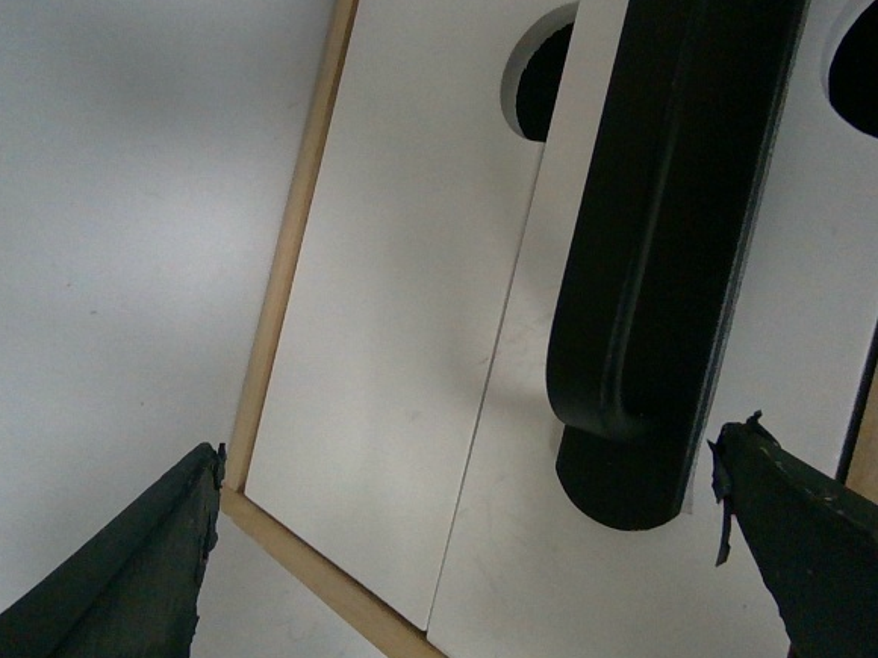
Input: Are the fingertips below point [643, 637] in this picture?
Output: No.
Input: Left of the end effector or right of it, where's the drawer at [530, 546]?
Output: For the drawer at [530, 546], it's right.
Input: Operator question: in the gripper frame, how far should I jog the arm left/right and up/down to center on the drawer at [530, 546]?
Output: Go 22 millimetres right and 43 millimetres down.
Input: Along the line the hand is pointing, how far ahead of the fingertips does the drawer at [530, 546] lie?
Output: Something like 14 millimetres.
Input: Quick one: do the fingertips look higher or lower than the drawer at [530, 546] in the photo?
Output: In the photo, the fingertips appear higher than the drawer at [530, 546].
